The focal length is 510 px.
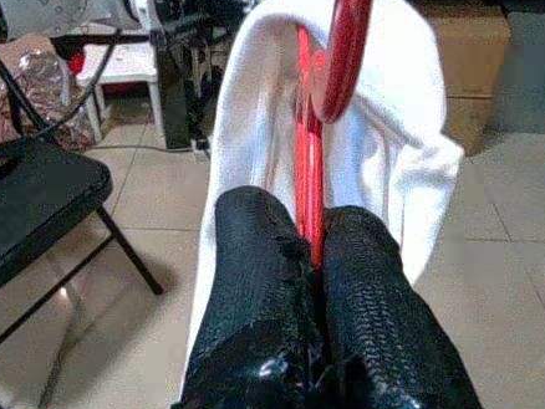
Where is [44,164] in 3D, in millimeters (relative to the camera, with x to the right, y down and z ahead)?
(-439, -77, 950)

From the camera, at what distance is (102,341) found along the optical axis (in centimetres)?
104.8

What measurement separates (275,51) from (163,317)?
1003mm

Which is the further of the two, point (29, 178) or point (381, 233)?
point (29, 178)

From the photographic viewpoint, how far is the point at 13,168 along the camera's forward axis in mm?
942

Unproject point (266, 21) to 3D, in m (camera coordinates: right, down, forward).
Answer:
(-0.002, -0.054, 0.146)

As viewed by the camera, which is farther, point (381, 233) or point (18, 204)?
point (18, 204)

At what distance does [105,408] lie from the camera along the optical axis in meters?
0.954

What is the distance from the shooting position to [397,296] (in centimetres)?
6.7

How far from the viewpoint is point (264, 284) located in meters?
0.067

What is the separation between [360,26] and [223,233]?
39 mm

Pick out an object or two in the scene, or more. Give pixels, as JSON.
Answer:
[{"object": "hanger", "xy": [337, 36]}]

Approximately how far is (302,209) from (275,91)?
63mm

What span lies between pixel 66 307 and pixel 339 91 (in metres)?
1.161

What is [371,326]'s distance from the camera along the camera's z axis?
0.063 metres

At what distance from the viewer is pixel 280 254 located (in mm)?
73

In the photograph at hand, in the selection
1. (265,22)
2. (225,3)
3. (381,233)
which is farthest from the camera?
(225,3)

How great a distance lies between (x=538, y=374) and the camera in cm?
99.7
